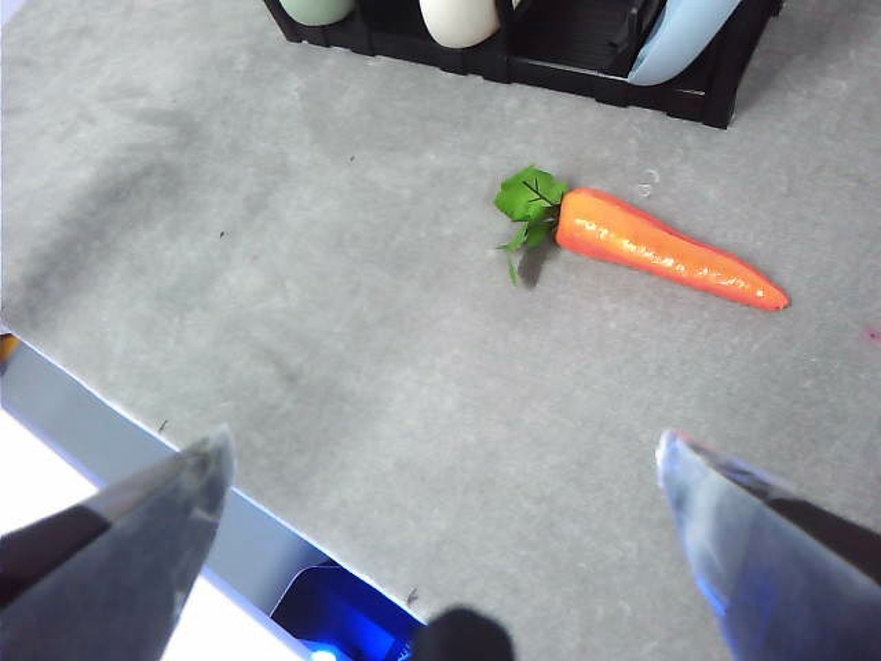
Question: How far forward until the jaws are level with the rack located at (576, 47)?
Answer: approximately 401 millimeters

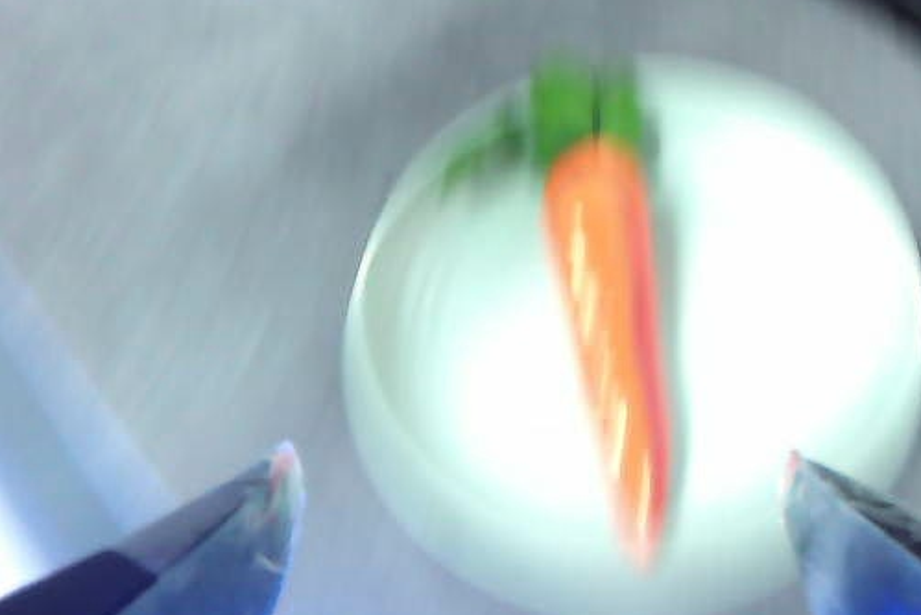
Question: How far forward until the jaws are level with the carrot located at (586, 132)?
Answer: approximately 186 millimeters

